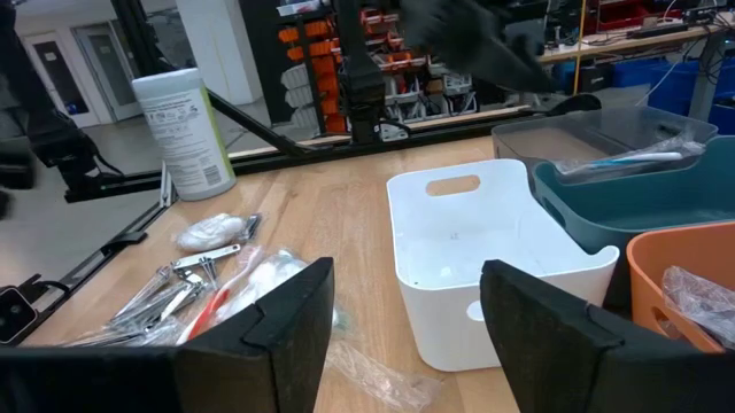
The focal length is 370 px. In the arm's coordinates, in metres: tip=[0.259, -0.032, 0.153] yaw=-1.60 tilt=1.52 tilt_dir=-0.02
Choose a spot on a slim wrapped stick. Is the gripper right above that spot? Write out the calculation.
Slim wrapped stick: pixel (637, 155)
Spot straight below the gripper: below the image
Error right in the image: about 0.256 m
Error up in the image: about 0.278 m
Image right, in the arm's axes = (cos(yaw), sin(yaw)) = (cos(-1.60), sin(-1.60)) = (-0.029, -1.000)
Image up, in the arm's axes = (-sin(yaw), cos(yaw)) = (1.000, -0.029)
Move = error right * image right + error up * image up = 0.256 * (-0.029, -1.000) + 0.278 * (1.000, -0.029) = (0.271, -0.264) m
Target = tip + move = (0.259, -0.032) + (0.271, -0.264) = (0.530, -0.296) m
Length of the move = sqrt(0.271^2 + (-0.264)^2) = 0.378 m
Lined up (within 0.02 m)? 0.378 >= 0.02, so no
